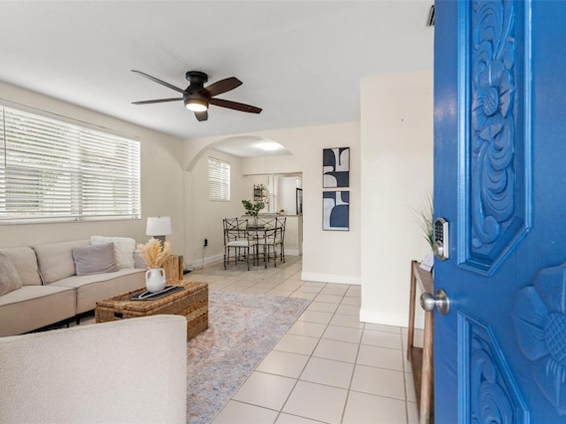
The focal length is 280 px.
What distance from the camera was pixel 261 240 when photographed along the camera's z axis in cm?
634

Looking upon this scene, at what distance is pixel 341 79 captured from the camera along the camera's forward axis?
2977 mm

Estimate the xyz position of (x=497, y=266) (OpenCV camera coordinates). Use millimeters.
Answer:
(398, 101, 510)

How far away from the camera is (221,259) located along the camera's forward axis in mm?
6494

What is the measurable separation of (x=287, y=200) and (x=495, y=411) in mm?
7280

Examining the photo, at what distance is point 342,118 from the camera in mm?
4287

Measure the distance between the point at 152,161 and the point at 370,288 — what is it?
4.04 meters

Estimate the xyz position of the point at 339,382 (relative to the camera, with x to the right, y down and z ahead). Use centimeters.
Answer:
(40, 119, 194)

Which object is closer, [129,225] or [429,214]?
[429,214]

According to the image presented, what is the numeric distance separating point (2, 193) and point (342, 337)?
3.79 m

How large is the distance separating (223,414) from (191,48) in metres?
2.71

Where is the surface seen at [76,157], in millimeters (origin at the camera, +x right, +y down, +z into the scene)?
(-2696, -708, 3663)

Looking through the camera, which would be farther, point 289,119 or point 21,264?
point 289,119

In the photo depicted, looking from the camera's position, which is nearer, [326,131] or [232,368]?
[232,368]

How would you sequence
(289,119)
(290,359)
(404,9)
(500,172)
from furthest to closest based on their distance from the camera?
1. (289,119)
2. (290,359)
3. (404,9)
4. (500,172)

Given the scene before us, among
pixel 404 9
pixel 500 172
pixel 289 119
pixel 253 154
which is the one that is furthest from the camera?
pixel 253 154

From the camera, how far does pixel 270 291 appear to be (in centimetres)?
409

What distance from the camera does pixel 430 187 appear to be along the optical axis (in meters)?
2.73

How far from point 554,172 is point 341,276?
14.2 feet

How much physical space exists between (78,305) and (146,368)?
2495 mm

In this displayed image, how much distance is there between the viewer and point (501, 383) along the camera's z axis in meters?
0.50

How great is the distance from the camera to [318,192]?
15.0ft

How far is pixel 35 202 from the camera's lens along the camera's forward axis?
10.7 ft
